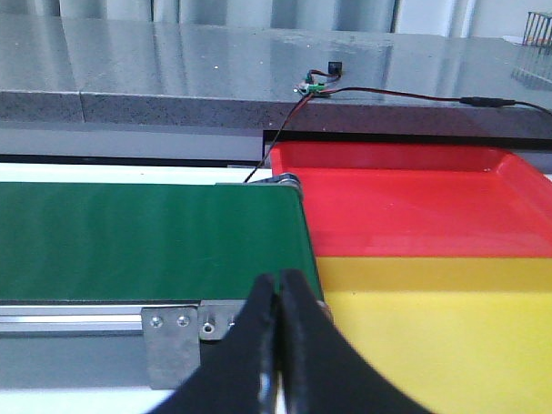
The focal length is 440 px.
For the fingers to line up with the yellow tray at (466, 332), the hand should shift 14.5 cm to the right.
In image space, the end effector points at the yellow tray at (466, 332) after moving down.
In the photo, the red tray at (379, 199) is found to the right of the gripper.
To be level with the red tray at (379, 199), the gripper must still advance 39.1 cm.
